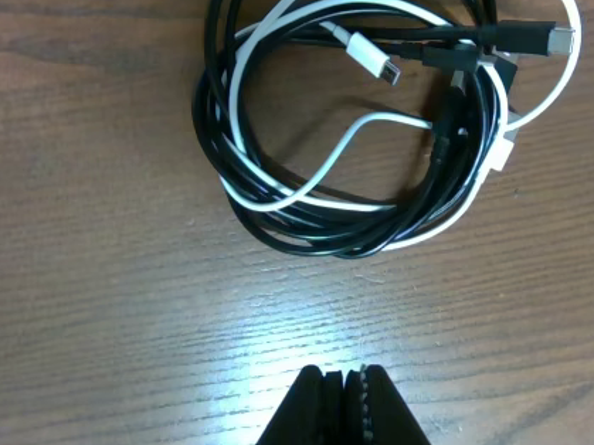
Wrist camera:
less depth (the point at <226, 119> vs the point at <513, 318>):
The point at <226, 119>.
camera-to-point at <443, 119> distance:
19 centimetres.
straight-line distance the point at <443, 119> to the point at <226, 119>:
9 centimetres.
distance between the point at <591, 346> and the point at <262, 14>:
22 centimetres.
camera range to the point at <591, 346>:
22 centimetres.
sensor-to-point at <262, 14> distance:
19 centimetres.
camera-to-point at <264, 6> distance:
19 centimetres.
